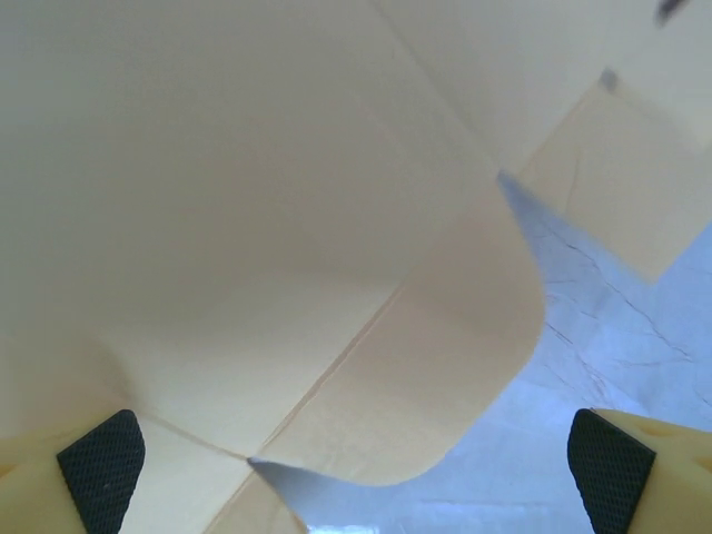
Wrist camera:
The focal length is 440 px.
[request] how far away is the sheet at <245, 223> from the camera in this shot
[reply] 10.1cm
[request] Give the 3D distance separating the sheet at <245, 223> and the surface at <168, 176>.
[reply] 1.9cm
[request] What distance is the surface at <418, 90> from the camera at?
[reply] 10.4cm
[request] What is the Euclidean distance between the surface at <438, 90> and the surface at <450, 464>?
[reply] 11.6cm
[request] the depth at the surface at <145, 70>?
[reply] 8.6cm
[request] the surface at <221, 70> vs the surface at <312, 461>, which is further away
[reply] the surface at <312, 461>
[request] Estimate the distance that separates the surface at <312, 461> and the surface at <418, 90>.
[reply] 10.3cm
